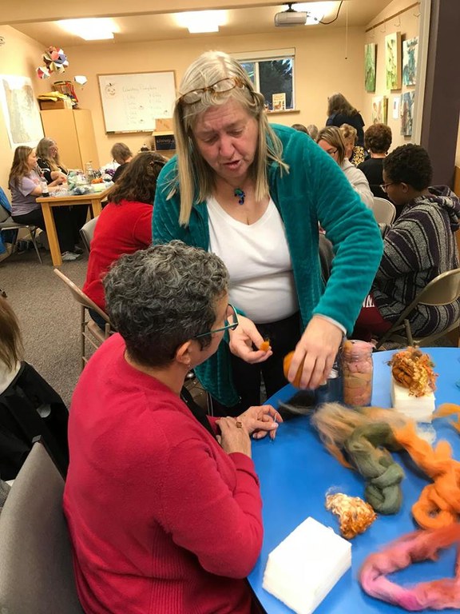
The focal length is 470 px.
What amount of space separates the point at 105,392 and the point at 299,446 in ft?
1.71

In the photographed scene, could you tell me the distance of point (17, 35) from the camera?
6980 mm

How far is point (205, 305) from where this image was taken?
2.85 ft

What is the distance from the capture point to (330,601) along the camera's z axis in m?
0.78

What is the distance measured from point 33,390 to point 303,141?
1208mm

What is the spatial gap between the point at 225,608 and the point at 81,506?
344mm

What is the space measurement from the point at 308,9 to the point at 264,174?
23.0 feet

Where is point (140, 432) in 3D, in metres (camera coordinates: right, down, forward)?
(-0.15, 0.21, 0.78)

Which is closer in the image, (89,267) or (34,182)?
(89,267)

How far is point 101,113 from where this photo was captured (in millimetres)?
9031

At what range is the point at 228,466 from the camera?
96cm

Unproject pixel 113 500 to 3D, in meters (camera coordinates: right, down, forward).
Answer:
(-0.20, 0.33, 0.81)

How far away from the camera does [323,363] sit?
1.06m

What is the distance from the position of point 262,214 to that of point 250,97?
12.2 inches

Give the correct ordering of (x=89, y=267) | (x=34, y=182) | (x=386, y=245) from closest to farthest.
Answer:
(x=386, y=245)
(x=89, y=267)
(x=34, y=182)

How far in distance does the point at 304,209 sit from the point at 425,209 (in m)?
1.30

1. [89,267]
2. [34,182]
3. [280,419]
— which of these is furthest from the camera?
[34,182]

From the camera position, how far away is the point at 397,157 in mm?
2613

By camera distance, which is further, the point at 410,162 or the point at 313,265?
the point at 410,162

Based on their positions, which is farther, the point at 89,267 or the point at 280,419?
the point at 89,267

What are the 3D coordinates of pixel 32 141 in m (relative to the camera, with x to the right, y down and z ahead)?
(-3.09, -2.58, 7.34)

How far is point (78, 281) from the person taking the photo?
5.07 metres

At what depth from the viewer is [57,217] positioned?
19.4 feet
